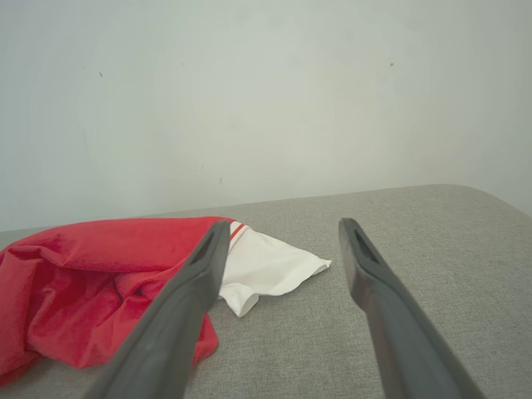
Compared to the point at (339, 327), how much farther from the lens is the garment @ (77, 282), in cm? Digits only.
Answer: 4.2
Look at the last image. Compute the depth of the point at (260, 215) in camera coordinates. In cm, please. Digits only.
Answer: 42.4
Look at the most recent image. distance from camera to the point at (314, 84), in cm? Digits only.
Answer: 54.9
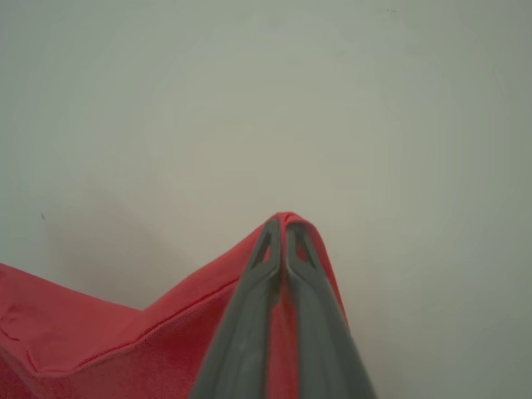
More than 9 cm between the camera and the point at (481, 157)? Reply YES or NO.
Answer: YES
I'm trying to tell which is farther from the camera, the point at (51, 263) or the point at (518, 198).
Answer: point at (51, 263)
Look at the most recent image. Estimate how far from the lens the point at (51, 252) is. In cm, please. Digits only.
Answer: 38.7
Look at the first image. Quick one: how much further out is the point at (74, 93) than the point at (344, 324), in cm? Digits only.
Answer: 37.9
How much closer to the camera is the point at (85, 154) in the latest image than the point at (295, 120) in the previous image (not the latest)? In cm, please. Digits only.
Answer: 24.0
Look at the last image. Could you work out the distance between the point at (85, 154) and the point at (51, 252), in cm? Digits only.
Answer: 15.6
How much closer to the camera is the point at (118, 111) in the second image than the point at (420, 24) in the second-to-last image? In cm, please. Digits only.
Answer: 18.3
